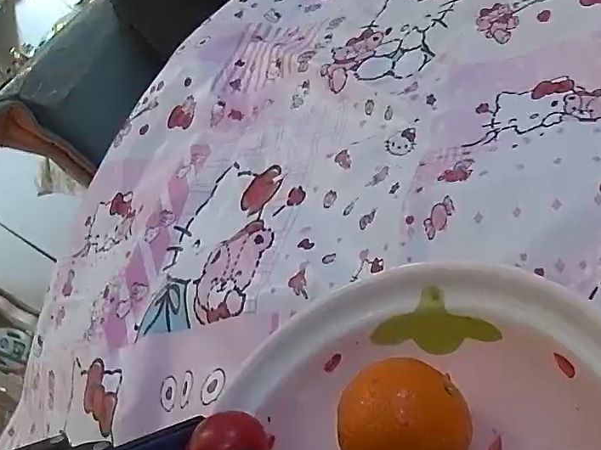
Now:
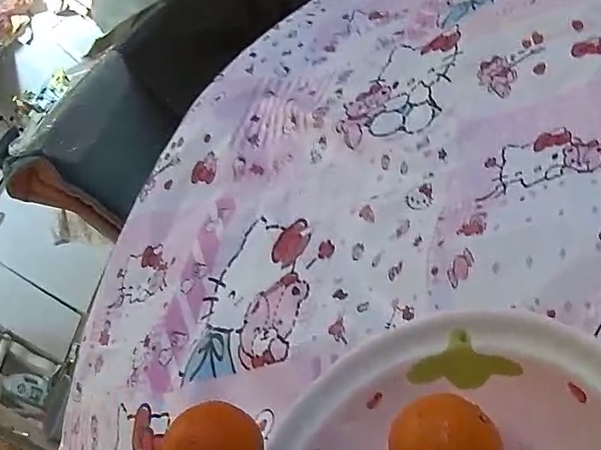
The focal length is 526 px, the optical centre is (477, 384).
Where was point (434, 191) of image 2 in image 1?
[418, 136]
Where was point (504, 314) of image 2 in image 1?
[484, 269]
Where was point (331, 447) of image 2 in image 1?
[281, 413]
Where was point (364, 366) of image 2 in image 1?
[323, 323]
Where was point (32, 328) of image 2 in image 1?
[17, 281]
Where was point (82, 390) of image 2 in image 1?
[43, 344]
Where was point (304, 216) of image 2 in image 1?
[279, 163]
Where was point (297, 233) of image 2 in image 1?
[269, 179]
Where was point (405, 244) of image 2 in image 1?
[381, 191]
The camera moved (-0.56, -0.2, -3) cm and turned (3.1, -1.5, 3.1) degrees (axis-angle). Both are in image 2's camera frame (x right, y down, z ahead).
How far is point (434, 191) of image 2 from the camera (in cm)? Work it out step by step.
Same point in image 1: (418, 136)
Lens distortion: too large to triangulate
Estimated depth ≈ 27.6 cm
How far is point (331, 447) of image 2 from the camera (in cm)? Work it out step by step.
Same point in image 1: (281, 413)
Lens distortion: too large to triangulate
Estimated depth ≈ 23.5 cm
